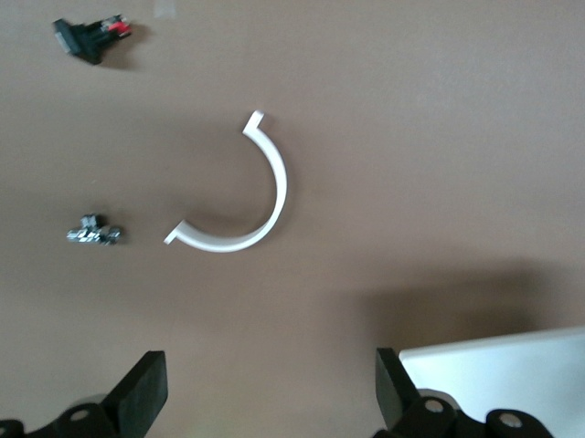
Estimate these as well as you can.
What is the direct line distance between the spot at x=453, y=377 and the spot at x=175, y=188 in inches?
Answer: 14.2 in or so.
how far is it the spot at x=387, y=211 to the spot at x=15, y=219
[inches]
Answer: Straight line: 19.0 in.
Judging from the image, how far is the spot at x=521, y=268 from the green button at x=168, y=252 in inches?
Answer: The camera can't see the green button from here.
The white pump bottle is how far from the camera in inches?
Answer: I'd need a view that shows the white pump bottle, and this one doesn't.
